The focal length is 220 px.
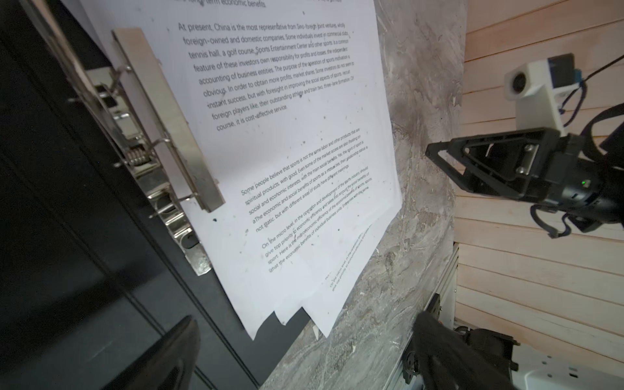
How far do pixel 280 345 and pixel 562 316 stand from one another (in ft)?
2.63

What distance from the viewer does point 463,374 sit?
0.07 meters

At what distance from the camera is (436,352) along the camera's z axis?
78 millimetres

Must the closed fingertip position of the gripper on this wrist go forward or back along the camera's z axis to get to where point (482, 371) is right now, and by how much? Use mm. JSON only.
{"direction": "back", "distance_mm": 32}

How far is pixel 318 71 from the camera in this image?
17.4 cm

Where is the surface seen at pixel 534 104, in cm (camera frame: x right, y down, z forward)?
(25.0, -9.8, 23.8)

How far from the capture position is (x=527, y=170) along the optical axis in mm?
214

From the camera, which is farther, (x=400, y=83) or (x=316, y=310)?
(x=400, y=83)

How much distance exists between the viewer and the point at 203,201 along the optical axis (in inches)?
3.95

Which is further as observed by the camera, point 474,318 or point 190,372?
point 474,318

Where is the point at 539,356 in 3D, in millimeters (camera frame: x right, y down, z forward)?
(381, 236, 353)

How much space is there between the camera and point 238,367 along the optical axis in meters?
0.15

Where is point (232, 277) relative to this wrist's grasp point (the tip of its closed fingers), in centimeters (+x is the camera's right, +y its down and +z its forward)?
(-4.6, -0.4, 4.6)

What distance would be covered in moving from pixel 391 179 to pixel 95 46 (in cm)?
28.4

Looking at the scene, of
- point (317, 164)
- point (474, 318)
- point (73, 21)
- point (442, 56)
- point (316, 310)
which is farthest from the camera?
point (474, 318)

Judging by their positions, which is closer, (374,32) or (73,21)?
(73,21)

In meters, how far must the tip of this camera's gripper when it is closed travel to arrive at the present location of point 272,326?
0.09

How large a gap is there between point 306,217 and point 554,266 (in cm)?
73.2

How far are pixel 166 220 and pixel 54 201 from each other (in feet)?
0.13

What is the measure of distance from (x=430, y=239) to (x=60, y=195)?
1.711 ft

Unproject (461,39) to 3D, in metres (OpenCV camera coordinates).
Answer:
(0.318, -0.308, 0.445)

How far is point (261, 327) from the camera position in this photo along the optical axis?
0.16 meters

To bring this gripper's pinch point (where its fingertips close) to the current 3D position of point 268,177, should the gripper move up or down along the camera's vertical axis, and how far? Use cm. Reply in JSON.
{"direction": "up", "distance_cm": 6.6}

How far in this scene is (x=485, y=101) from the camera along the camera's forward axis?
53.1cm

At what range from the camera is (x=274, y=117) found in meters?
0.15

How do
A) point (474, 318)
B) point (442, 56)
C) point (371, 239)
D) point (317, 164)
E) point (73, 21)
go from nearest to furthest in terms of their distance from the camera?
point (73, 21) → point (317, 164) → point (371, 239) → point (442, 56) → point (474, 318)

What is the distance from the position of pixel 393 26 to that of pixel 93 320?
34.3 centimetres
